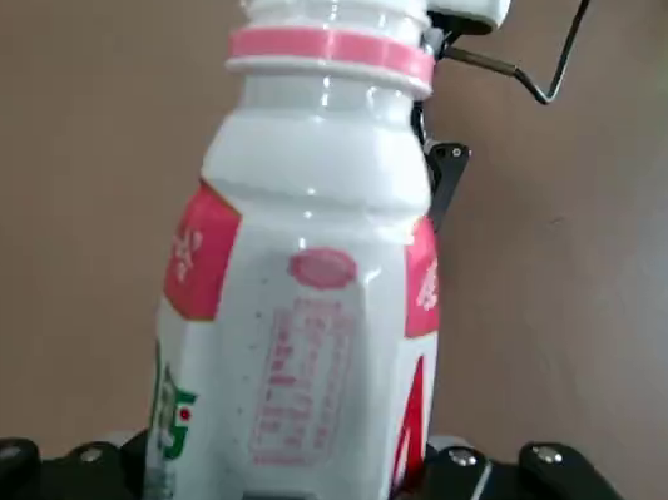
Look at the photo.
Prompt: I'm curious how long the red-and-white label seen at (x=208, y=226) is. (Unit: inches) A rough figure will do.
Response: 1 in

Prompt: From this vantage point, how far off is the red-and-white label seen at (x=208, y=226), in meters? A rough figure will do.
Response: 0.09 m

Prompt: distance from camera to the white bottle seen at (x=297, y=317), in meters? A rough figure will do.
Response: 0.08 m

